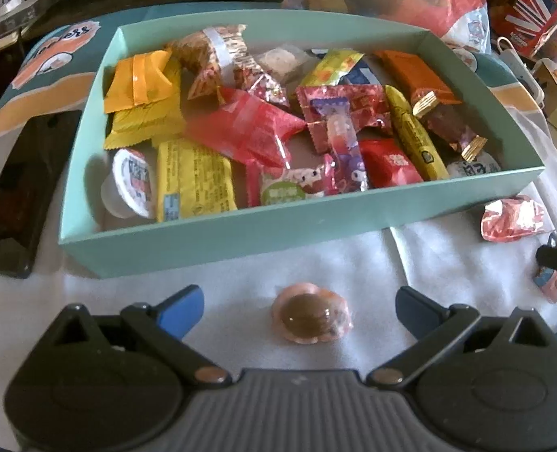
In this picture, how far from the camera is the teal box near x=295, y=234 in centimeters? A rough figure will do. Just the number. 18
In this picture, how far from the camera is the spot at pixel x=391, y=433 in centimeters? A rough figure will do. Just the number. 4
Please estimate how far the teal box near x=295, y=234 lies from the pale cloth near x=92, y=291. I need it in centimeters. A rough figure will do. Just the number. 14
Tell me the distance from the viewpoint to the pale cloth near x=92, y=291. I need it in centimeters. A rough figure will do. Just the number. 16
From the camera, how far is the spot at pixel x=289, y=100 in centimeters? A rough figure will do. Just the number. 24
